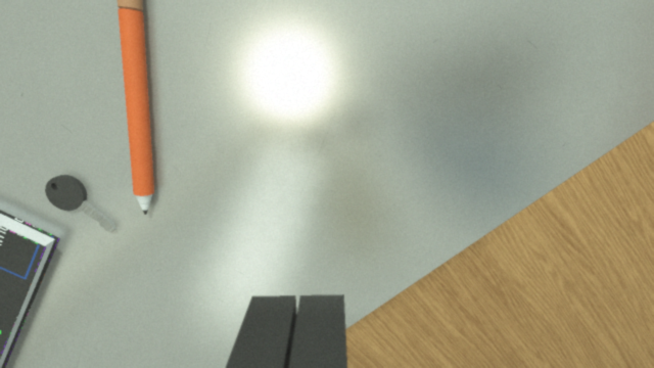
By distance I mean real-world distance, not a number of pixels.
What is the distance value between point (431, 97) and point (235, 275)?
0.158 metres

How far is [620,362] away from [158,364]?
1.503 metres

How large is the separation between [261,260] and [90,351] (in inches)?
5.48

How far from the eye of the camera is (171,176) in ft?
0.653

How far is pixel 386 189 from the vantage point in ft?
0.667

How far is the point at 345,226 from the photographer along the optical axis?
210 millimetres

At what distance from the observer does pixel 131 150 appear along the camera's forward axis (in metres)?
0.184

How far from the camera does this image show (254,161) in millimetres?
197

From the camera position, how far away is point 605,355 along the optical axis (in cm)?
114.8

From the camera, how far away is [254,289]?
8.80 inches

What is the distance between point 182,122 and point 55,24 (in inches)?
2.94

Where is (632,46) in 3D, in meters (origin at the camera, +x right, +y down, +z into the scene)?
(0.158, -0.071, 0.180)

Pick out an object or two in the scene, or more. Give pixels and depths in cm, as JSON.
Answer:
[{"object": "pen", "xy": [137, 98], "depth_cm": 17.5}, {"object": "key", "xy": [75, 198], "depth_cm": 19.9}]

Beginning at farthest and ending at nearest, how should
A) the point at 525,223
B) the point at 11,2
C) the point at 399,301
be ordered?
the point at 399,301 → the point at 525,223 → the point at 11,2

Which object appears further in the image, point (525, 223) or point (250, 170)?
point (525, 223)

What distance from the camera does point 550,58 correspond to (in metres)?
0.181

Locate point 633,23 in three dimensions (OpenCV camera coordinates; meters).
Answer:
(0.155, -0.082, 0.177)

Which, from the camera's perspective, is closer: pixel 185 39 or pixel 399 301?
pixel 185 39
